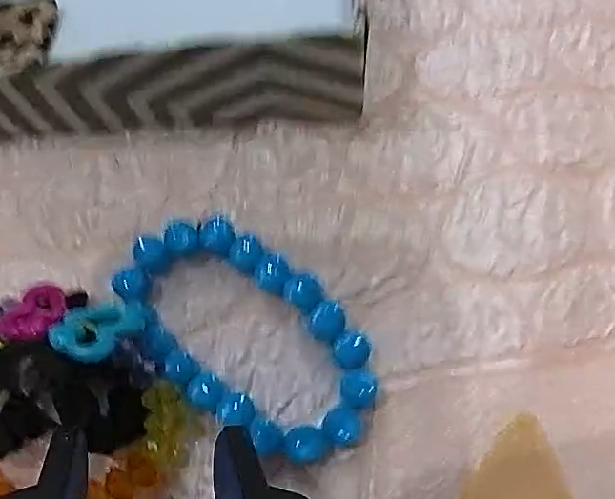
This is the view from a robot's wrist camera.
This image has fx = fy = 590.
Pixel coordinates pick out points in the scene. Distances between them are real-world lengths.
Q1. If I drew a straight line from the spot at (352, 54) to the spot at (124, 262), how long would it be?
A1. 8.0 cm.

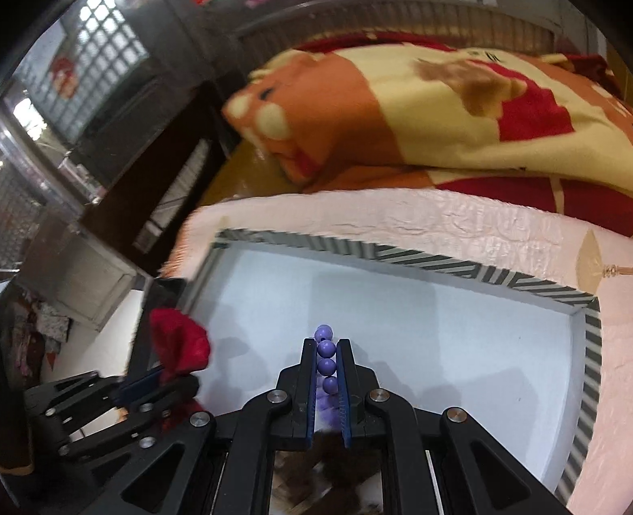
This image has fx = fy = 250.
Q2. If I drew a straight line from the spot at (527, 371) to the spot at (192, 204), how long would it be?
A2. 54.4 cm.

